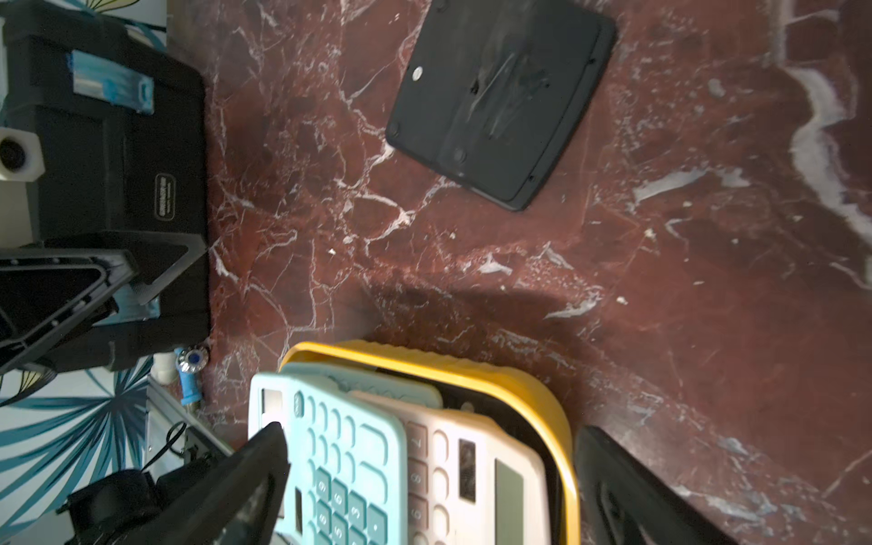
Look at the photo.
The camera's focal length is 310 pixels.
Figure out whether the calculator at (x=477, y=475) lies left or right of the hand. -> right
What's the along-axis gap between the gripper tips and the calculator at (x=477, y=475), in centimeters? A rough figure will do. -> 4
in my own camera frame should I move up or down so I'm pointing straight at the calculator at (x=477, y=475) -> down
